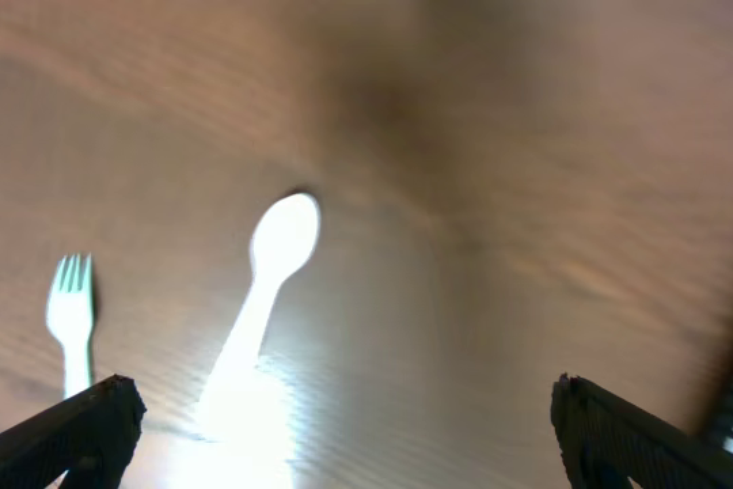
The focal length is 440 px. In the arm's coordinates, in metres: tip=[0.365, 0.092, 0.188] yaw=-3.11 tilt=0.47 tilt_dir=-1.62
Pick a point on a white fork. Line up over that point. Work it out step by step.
White fork: at (69, 300)
Spot straight below the gripper: (328, 299)
Offset right in the image ≈ -0.163 m
Offset up in the image ≈ -0.002 m
Image right, in the arm's axes = (cos(yaw), sin(yaw)) = (cos(-3.11), sin(-3.11)) = (-1.000, -0.032)
Image up, in the arm's axes = (-sin(yaw), cos(yaw)) = (0.032, -1.000)
Move = offset right · image right + offset up · image up = -0.163 · (-1.000, -0.032) + (-0.002) · (0.032, -1.000) = (0.163, 0.007) m
Target = tip + move = (0.365, 0.092) + (0.163, 0.007) = (0.528, 0.099) m
Length of the move = √(0.163² + 0.007²) = 0.163 m
Lined up before the move (within 0.02 m)? 0.163 ≥ 0.02, so no
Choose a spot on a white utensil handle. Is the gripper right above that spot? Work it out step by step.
White utensil handle: at (78, 379)
Spot straight below the gripper: (328, 299)
Offset right in the image ≈ -0.162 m
Offset up in the image ≈ -0.054 m
Image right, in the arm's axes = (cos(yaw), sin(yaw)) = (cos(-3.11), sin(-3.11)) = (-1.000, -0.032)
Image up, in the arm's axes = (-sin(yaw), cos(yaw)) = (0.032, -1.000)
Move = offset right · image right + offset up · image up = -0.162 · (-1.000, -0.032) + (-0.054) · (0.032, -1.000) = (0.160, 0.059) m
Target = tip + move = (0.365, 0.092) + (0.160, 0.059) = (0.525, 0.151) m
Length of the move = √(0.160² + 0.059²) = 0.171 m
Lined up (within 0.02 m)? 0.171 ≥ 0.02, so no
